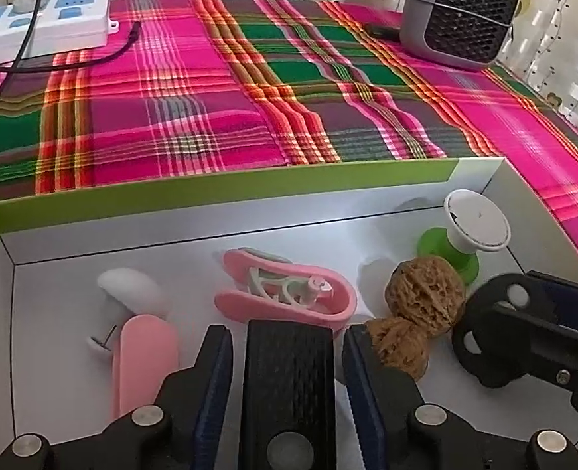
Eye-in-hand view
Input: Tell which is farther away: point (279, 348) or point (225, 81). Reply in plain English.
Output: It's point (225, 81).
Input: Please report the distance between the lens and point (490, 36). (Unit: centimeters) Reply in plain English.
Output: 33.5 centimeters from the camera.
Input: Roughly how far is point (93, 37) from point (225, 81) in the actual scene, in centimeters? Reply in plain English.
Output: Just about 11.3 centimeters.
Input: For point (148, 254) and point (231, 152), whose distance to the camera is larger? Reply in plain English.
Output: It's point (231, 152).
Input: Estimate the camera's range to point (276, 222). (Unit: centimeters) Reply in plain English.
Output: I'd say 17.0 centimeters.
Input: what depth is point (93, 37) at
(Unit: centimeters) Reply in plain English.
Output: It's about 25.4 centimeters away.
